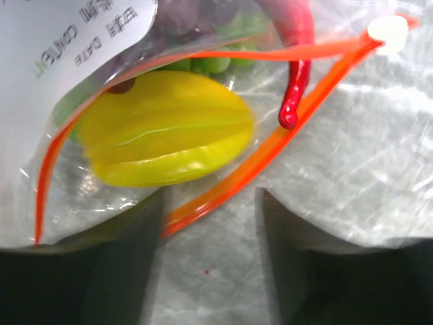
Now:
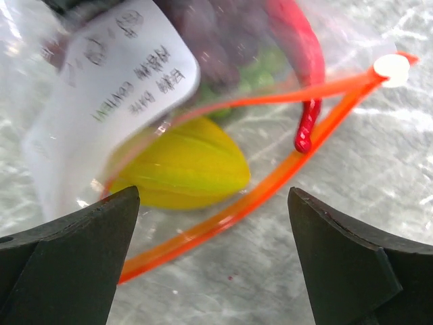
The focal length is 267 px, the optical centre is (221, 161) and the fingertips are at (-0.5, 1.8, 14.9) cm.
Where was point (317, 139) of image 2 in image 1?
[304, 114]
